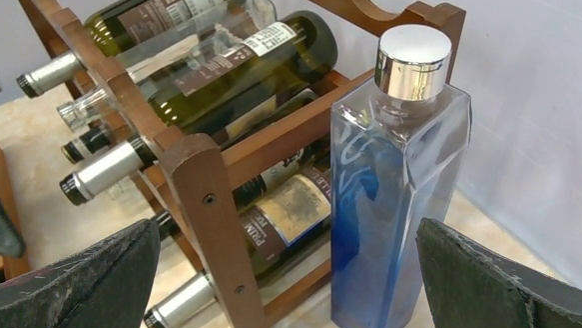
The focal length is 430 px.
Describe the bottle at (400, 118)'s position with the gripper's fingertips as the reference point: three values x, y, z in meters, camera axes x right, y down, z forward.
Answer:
(0.055, -0.046, 0.068)
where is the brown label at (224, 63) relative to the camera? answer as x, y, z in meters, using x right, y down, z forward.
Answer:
(-0.071, -0.099, 0.405)
